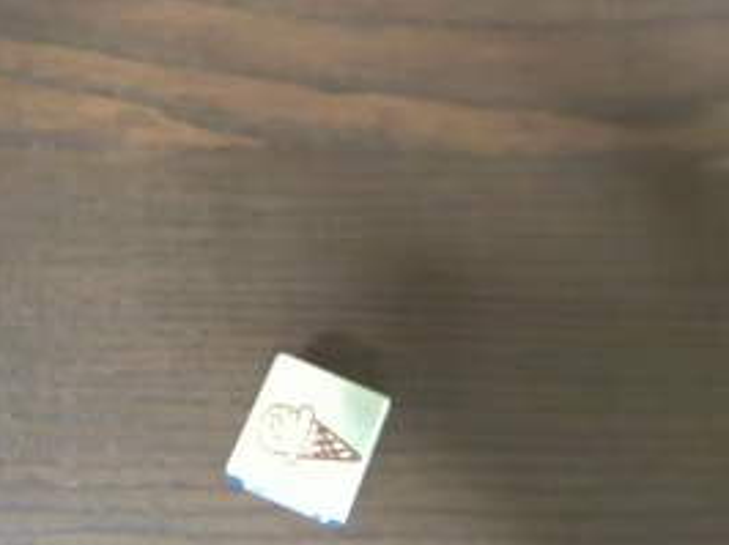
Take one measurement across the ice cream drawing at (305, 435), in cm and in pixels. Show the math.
Actual span ≈ 1.8 cm
Opposite edges: (258, 435), (338, 435)
Apparent span = 338 − 258 = 80 px
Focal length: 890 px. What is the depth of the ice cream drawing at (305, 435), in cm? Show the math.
Distance = focal length × actual span ÷ apparent span = 890 × 1.8 ÷ 80 = 20.0 cm
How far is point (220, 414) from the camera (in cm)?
23.7
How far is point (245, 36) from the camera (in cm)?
28.7
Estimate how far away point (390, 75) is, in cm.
28.6
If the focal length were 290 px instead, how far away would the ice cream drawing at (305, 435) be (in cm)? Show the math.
Distance = focal length × actual span ÷ apparent span = 290 × 1.8 ÷ 80 = 6.5 cm
